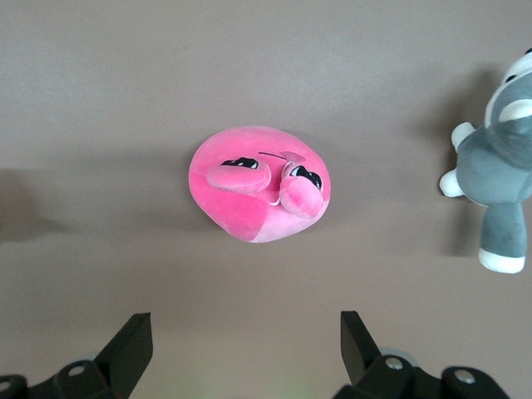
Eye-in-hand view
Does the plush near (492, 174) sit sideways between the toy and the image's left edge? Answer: no
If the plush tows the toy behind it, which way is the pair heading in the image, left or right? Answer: right
